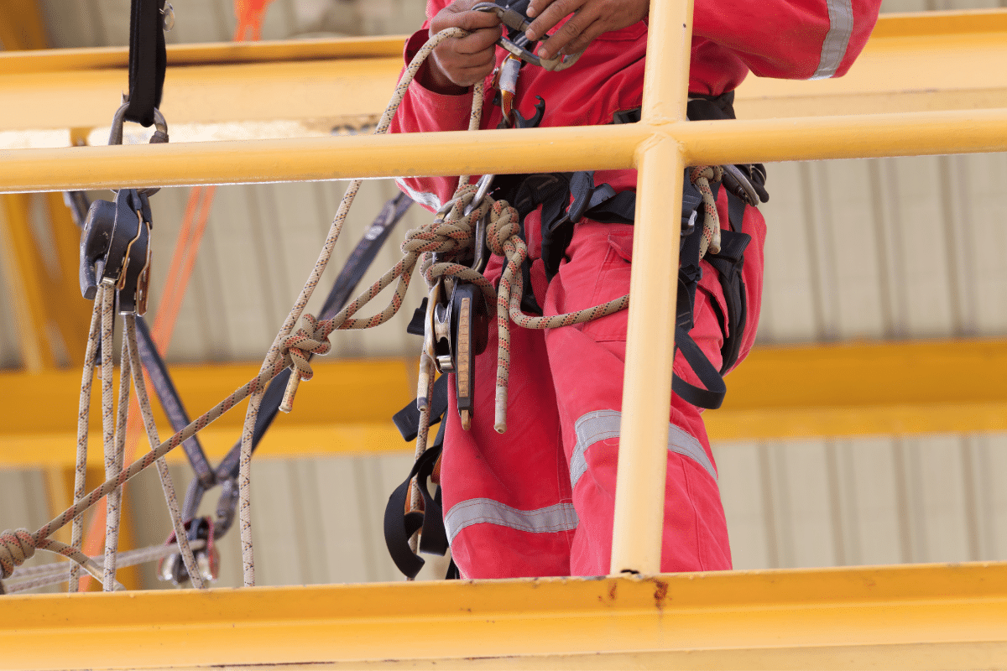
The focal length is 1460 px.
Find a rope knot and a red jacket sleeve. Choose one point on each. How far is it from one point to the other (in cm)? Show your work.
Rope knot: at (708, 206), depth: about 205.1 cm
Red jacket sleeve: at (429, 121), depth: about 231.1 cm
Difference across the image: about 43.6 cm
Depth difference = 231.1 - 205.1 = 26.0 cm
Distance = sqrt(difference across the image^2 + depth difference^2) = sqrt(43.6^2 + 26.0^2) = 50.8 cm
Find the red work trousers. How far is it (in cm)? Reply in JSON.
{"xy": [577, 429], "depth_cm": 191.9}
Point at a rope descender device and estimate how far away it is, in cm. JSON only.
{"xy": [461, 314], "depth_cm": 207.2}
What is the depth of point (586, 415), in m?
1.918
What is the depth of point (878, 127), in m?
1.703
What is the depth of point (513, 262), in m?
2.084
